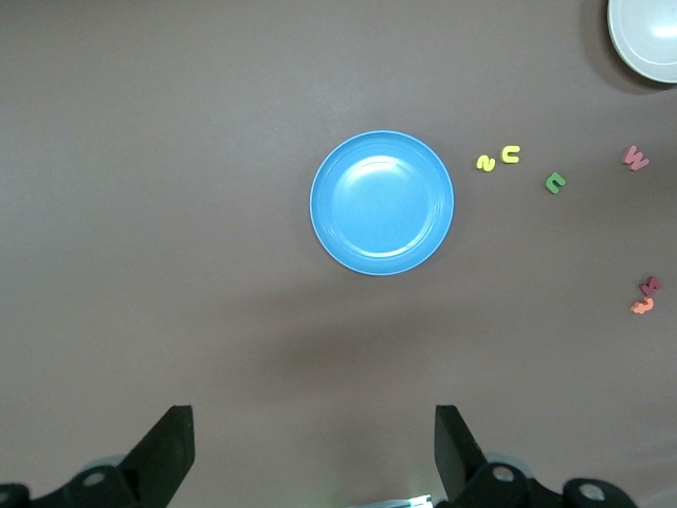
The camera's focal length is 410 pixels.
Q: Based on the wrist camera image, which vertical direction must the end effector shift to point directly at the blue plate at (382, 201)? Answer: Up.
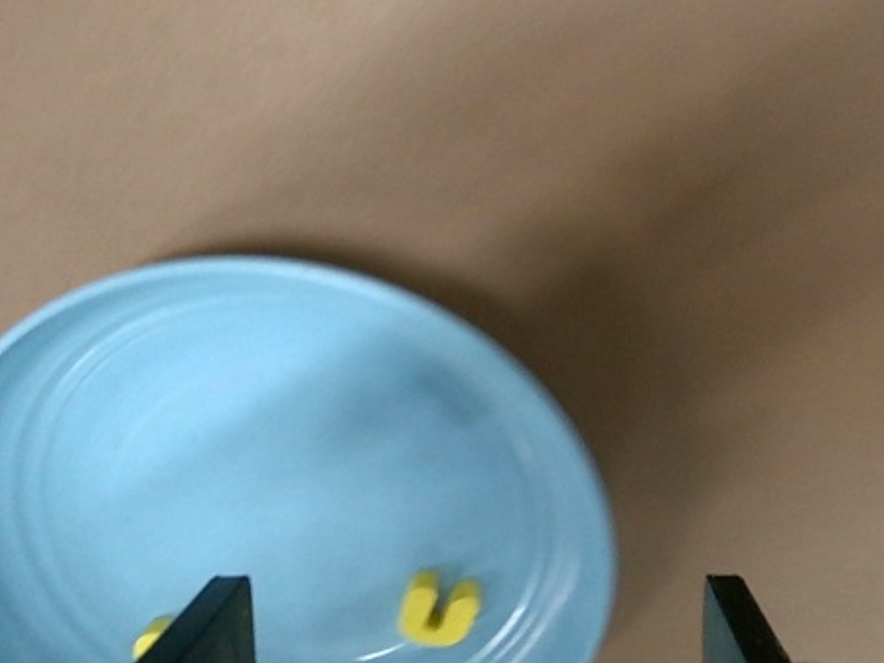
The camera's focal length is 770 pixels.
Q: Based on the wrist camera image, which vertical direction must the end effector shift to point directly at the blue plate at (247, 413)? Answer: Up.
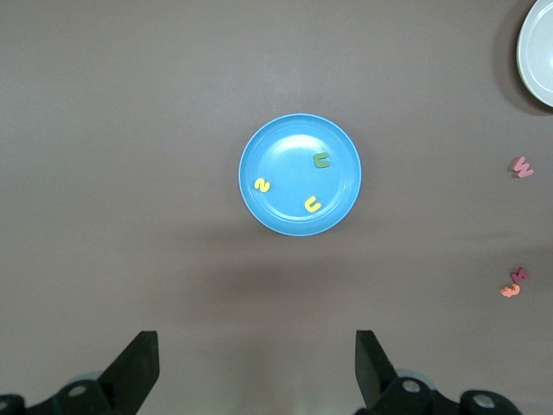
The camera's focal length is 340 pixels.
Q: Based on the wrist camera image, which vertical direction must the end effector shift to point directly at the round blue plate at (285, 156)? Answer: Up.
